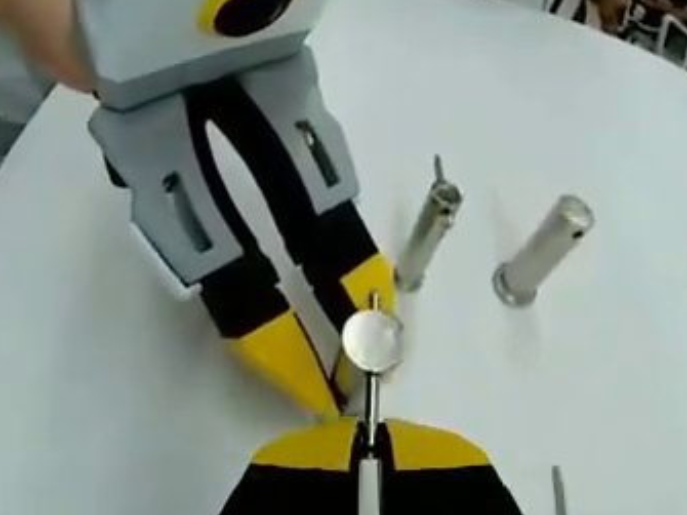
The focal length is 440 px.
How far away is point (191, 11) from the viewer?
8.5cm

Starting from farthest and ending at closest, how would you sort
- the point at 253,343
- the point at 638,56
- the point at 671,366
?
the point at 638,56 → the point at 671,366 → the point at 253,343

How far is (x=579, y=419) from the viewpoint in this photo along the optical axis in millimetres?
180

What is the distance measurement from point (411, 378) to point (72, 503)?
156mm

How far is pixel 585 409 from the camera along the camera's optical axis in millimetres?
183

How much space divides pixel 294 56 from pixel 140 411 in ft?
0.499

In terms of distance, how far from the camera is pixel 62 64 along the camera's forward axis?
121mm

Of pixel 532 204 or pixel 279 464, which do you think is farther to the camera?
pixel 532 204

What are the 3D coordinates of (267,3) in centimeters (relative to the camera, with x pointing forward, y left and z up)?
(9.5, 2.0, 6.4)

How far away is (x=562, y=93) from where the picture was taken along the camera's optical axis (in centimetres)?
35.2

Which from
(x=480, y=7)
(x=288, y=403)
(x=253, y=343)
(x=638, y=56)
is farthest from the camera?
(x=638, y=56)

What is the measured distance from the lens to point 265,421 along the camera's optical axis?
0.537 feet

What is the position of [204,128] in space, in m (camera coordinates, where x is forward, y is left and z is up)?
(0.139, 0.048, 0.044)

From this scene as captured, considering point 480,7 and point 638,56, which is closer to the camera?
point 480,7

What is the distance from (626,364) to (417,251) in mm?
142

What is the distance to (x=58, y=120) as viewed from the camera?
0.238 metres

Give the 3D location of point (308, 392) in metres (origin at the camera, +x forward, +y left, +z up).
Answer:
(0.138, 0.011, -0.045)

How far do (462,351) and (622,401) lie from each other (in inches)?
3.88

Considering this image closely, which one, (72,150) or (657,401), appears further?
(72,150)

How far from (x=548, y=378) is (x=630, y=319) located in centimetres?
7.9

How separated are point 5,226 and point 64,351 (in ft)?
0.299

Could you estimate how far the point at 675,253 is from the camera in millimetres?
257

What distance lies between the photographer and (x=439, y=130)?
0.930 ft
